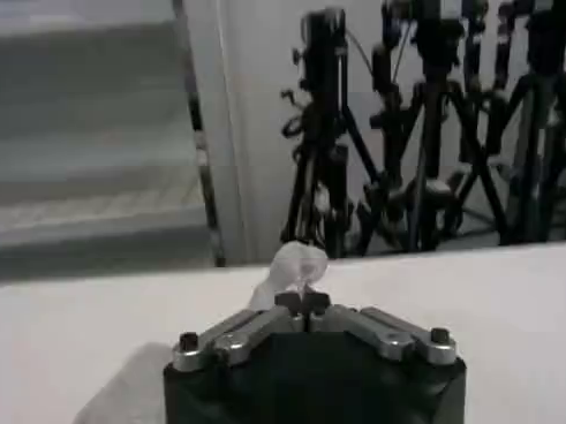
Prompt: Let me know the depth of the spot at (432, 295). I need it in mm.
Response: Roughly 302mm.

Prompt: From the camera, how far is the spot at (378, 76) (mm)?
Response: Looks like 795mm.

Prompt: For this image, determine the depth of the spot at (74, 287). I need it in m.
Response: Estimated at 0.370m.

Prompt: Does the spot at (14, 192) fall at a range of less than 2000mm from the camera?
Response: Yes

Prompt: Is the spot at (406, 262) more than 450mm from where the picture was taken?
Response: No

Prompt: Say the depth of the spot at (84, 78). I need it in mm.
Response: Around 998mm.

